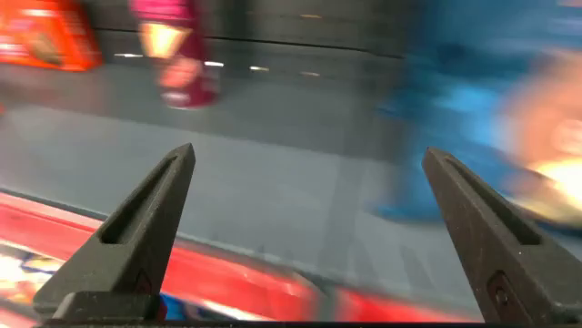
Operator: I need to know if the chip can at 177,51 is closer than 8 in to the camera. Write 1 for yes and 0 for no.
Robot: 0
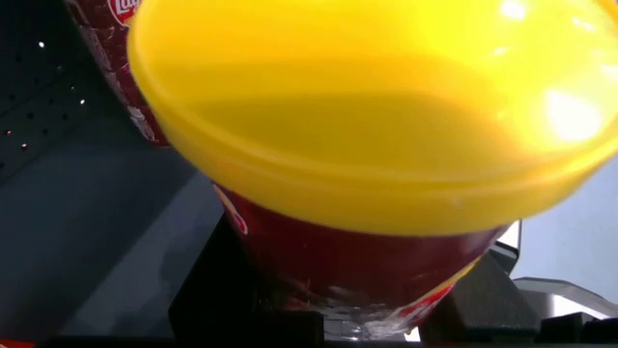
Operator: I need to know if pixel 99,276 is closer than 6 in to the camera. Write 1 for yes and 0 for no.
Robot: 0
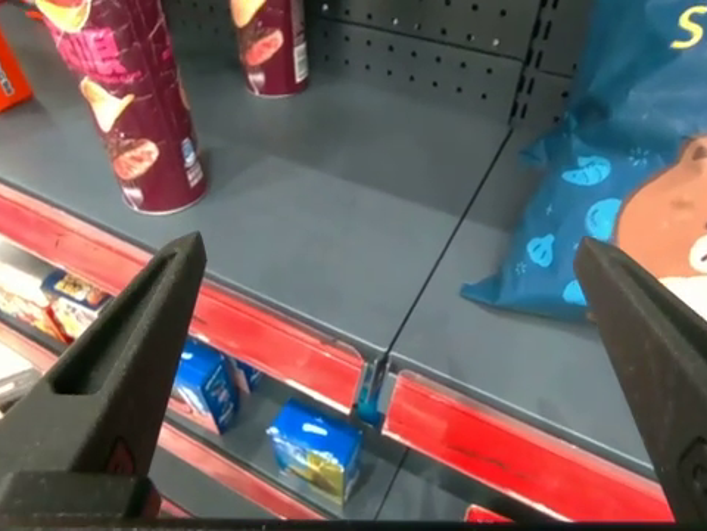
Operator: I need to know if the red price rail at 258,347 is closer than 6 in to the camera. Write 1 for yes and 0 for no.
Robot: 0
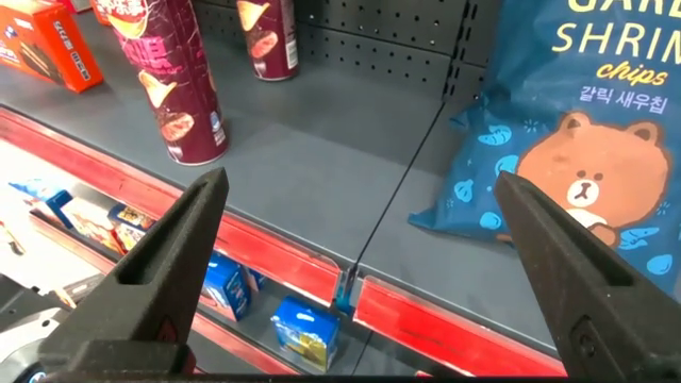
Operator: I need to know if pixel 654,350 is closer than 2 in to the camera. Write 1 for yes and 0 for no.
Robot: 0
